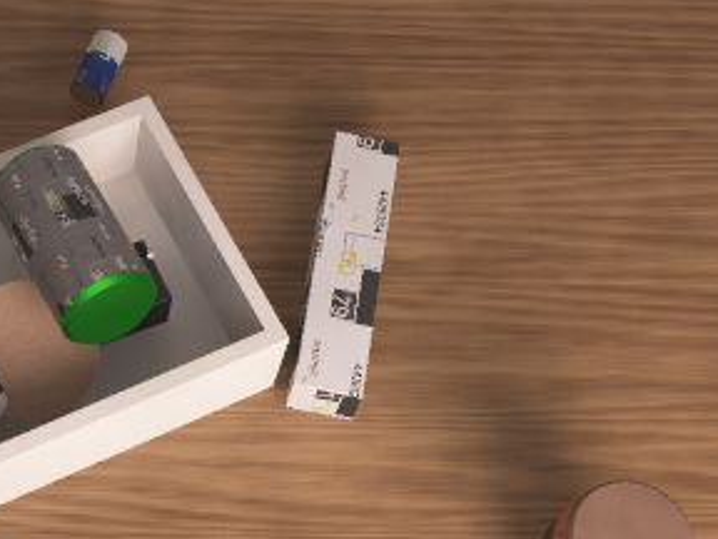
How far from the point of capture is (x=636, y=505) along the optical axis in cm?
108.3

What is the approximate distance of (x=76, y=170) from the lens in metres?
1.115

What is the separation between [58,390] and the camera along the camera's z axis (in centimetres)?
111.6

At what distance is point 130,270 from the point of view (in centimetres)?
106.9

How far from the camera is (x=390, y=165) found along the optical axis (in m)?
1.239

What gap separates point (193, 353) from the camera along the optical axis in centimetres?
118.4

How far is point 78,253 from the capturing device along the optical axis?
1.070 meters

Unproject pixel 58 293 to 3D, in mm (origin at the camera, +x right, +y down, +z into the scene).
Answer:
(-184, 13, 1068)

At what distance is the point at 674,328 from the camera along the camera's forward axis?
49.79 inches

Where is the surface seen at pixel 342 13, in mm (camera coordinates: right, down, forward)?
(-14, -190, 1341)

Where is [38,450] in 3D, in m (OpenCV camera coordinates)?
(-0.196, 0.111, 1.062)

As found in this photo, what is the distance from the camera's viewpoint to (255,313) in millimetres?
1127
